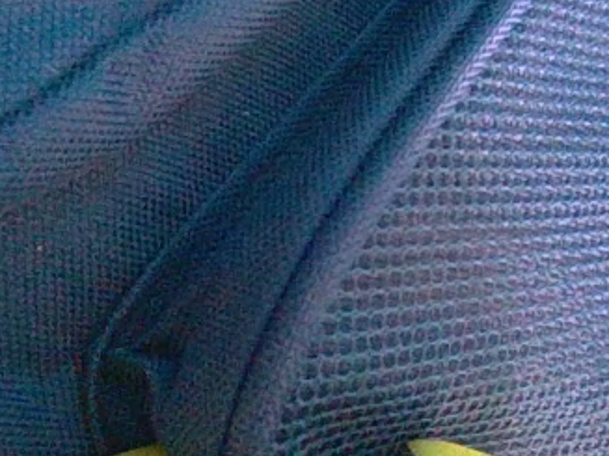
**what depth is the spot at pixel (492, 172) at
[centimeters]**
~9.5 cm

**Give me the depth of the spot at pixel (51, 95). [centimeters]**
~8.3 cm

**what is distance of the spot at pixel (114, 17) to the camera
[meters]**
~0.087 m

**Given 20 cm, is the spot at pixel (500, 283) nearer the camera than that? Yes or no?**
yes

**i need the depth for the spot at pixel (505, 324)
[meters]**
~0.100 m

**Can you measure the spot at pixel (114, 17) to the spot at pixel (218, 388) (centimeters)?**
~4.6 cm

